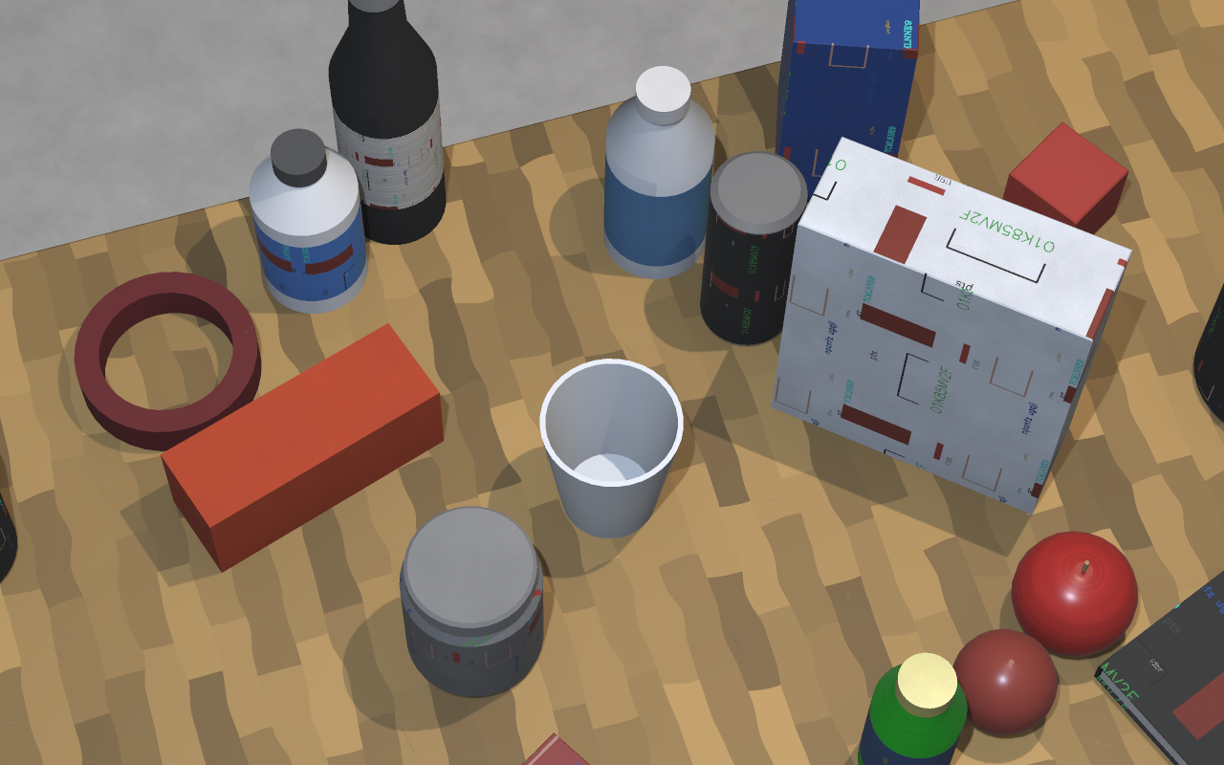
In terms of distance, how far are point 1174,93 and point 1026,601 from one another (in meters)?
0.382

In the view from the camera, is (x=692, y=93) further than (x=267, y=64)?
No

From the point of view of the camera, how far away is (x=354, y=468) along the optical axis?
1.543 metres

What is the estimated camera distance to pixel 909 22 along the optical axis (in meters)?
1.525

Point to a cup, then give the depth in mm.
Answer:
[610, 443], 1570 mm

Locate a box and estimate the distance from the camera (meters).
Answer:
(844, 78), 1.545 meters

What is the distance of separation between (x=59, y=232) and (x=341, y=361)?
3.986 ft

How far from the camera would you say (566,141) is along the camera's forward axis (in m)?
1.682

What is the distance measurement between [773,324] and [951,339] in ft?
0.570

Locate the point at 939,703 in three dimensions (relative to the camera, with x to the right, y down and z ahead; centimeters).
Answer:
(16.4, 16.1, 139.5)

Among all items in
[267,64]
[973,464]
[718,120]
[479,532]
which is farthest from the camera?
[267,64]

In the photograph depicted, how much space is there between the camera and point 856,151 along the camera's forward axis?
143.9 centimetres

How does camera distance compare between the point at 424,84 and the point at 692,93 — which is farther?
the point at 692,93

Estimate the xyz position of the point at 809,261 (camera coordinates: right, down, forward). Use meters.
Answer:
(0.102, -0.063, 1.445)

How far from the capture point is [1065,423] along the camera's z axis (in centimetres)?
149.6

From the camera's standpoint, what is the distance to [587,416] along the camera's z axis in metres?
1.544

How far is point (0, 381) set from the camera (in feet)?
5.247

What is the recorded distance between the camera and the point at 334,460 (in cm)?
152.0

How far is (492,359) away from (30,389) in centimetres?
26.6
